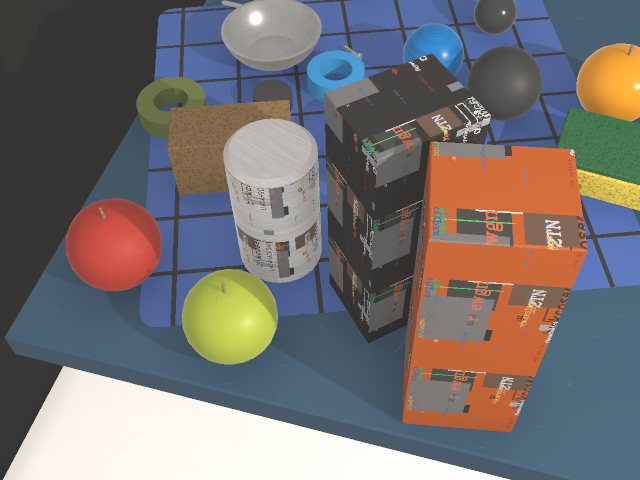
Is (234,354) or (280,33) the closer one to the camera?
(234,354)

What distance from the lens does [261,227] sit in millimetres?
554

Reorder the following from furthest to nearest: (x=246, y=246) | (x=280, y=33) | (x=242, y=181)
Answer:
(x=280, y=33)
(x=246, y=246)
(x=242, y=181)

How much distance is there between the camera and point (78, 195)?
49.32 inches

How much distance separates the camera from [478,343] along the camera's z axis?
44.2 cm

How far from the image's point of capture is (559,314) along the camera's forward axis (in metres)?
0.410

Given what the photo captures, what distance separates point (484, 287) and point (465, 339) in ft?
0.177

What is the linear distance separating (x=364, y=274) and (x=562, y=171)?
0.166m

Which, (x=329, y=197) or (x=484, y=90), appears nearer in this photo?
(x=329, y=197)

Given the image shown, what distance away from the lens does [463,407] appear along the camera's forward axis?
0.510 metres

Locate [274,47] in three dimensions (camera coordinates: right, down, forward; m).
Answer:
(-0.046, -0.196, 0.783)

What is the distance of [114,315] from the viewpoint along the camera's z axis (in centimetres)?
59.9

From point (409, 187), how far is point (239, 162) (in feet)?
0.435

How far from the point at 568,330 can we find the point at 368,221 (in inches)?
8.22

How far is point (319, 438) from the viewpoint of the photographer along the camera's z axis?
48.42 inches

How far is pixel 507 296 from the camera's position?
40.2cm

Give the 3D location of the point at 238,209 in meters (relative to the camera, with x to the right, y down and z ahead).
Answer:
(-0.059, -0.022, 0.554)

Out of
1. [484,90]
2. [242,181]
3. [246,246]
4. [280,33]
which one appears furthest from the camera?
[280,33]

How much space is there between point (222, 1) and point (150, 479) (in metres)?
0.743

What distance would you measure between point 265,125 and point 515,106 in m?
0.249

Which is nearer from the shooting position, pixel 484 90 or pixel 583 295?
pixel 583 295

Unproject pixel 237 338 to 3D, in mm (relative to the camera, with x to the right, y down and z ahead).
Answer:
(-56, 67, 527)

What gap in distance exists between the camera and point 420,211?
0.477 meters
